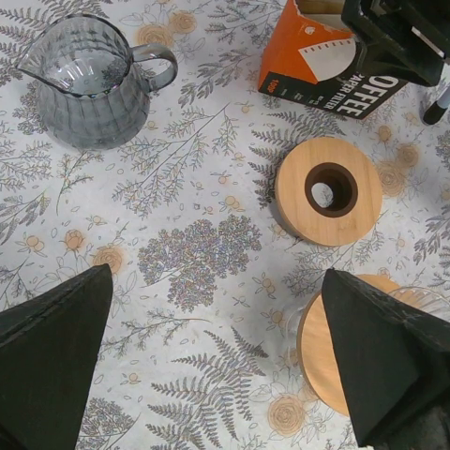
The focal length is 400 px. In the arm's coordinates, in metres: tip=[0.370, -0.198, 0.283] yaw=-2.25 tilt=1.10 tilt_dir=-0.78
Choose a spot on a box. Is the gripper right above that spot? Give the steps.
Box: at (310, 77)
Where the gripper would land: (170, 303)
Gap right in the picture ≈ 0.134 m
Gap up in the picture ≈ 0.230 m
Picture right, in the arm's axes = (cos(yaw), sin(yaw)) = (cos(-2.25), sin(-2.25)) = (-0.628, -0.778)
Picture up, in the arm's axes = (-sin(yaw), cos(yaw)) = (0.778, -0.628)
Move = gap right · picture right + gap up · picture up = 0.134 · (-0.628, -0.778) + 0.230 · (0.778, -0.628) = (0.095, -0.249) m
Goal = tip + move = (0.370, -0.198) + (0.095, -0.249) = (0.465, -0.447) m
Length of the move = √(0.095² + (-0.249)²) = 0.267 m
Lined up (within 0.02 m)? 0.267 ≥ 0.02, so no
